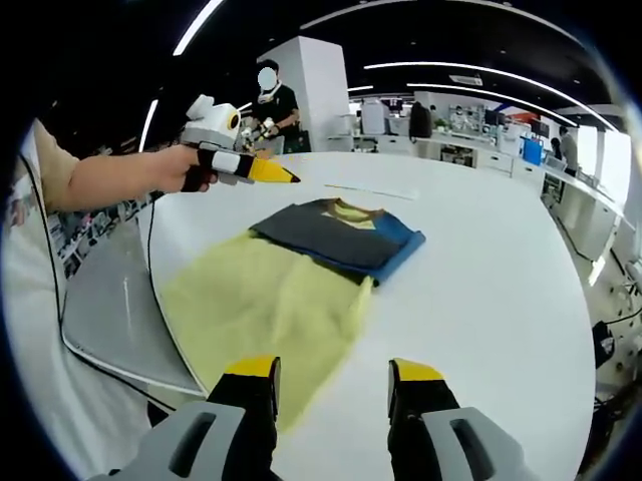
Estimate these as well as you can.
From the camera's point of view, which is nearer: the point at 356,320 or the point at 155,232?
The point at 356,320, by the look of it.

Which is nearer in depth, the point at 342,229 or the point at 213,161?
The closer one is the point at 213,161.

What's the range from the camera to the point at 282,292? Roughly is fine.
I'd estimate 28 cm.

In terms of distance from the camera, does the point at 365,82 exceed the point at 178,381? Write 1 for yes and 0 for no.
1

